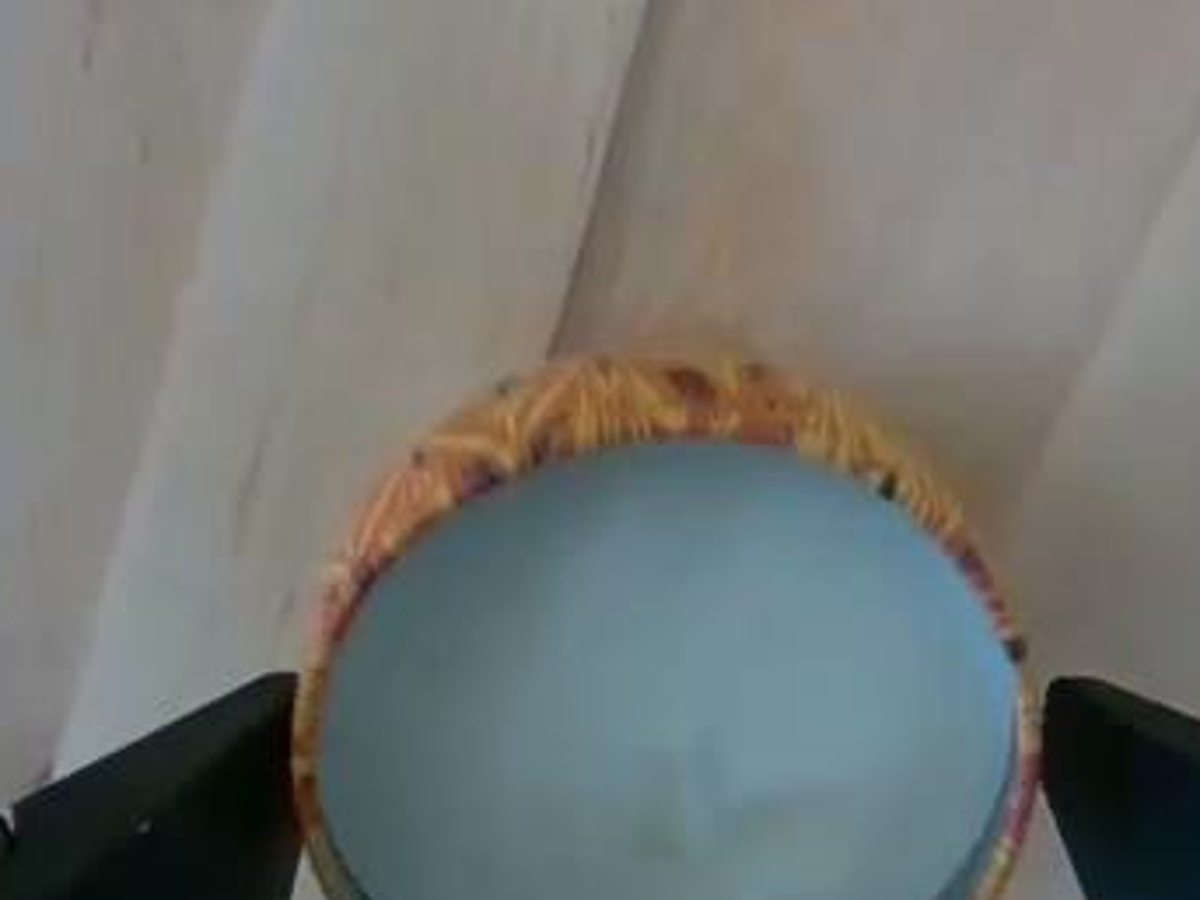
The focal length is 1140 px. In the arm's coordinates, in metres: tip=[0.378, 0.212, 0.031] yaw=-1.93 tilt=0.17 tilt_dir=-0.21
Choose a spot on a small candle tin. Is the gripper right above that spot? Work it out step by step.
Small candle tin: pixel (659, 719)
Going straight down, the gripper lands at: (688, 724)
Gap right in the image ≈ -0.003 m
Gap up in the image ≈ 0.005 m
Image right, in the arm's axes = (cos(yaw), sin(yaw)) = (cos(-1.93), sin(-1.93)) = (-0.352, -0.936)
Image up, in the arm's axes = (-sin(yaw), cos(yaw)) = (0.936, -0.352)
Move = gap right × image right + gap up × image up = -0.003 × (-0.352, -0.936) + 0.005 × (0.936, -0.352) = (0.006, 0.001) m
Target = tip + move = (0.378, 0.212) + (0.006, 0.001) = (0.384, 0.213) m
Distance to move = √(0.006² + 0.001²) = 0.006 m
Lined up (within 0.02 m)? 0.006 < 0.02, so yes
